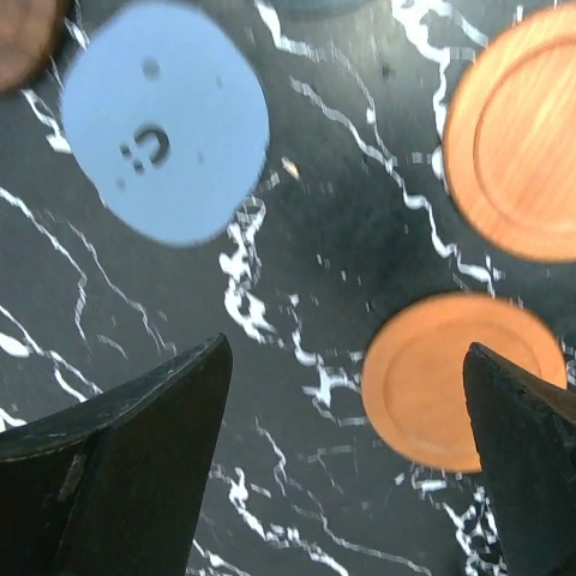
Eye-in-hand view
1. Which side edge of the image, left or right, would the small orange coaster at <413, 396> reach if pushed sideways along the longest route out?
left
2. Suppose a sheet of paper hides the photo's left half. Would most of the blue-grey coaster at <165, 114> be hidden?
yes
